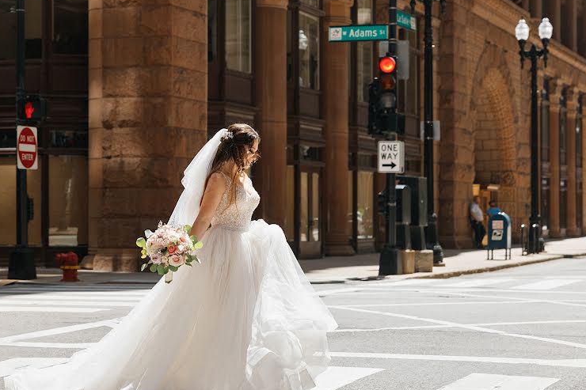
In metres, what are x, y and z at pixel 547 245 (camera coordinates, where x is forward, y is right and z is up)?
(44.76, 10.21, -2.03)

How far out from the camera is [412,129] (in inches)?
1491

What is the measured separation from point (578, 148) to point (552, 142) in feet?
20.9

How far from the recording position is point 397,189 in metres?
24.0

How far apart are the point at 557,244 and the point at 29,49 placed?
26.6 metres

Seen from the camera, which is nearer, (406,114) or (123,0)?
(123,0)

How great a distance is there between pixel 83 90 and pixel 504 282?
34.1 feet

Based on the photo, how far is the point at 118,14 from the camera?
79.0ft

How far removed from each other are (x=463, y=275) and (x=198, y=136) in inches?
262

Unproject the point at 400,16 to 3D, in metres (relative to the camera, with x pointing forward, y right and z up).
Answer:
(23.58, 2.26, 3.77)

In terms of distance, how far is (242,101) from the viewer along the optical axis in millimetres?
27733

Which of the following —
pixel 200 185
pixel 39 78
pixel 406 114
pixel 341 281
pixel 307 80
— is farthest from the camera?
pixel 406 114

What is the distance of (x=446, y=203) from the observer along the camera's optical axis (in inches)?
1568

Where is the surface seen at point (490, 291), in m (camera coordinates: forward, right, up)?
(19.56, 3.46, -1.69)

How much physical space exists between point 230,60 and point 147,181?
15.9ft

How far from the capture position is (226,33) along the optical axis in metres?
27.1

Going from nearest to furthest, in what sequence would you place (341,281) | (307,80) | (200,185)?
(200,185) < (341,281) < (307,80)

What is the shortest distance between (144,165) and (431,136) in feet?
22.7

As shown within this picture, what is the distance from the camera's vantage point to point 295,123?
98.7ft

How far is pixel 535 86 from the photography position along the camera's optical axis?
34.4 m

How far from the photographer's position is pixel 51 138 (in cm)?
2527

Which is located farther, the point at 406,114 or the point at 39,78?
the point at 406,114
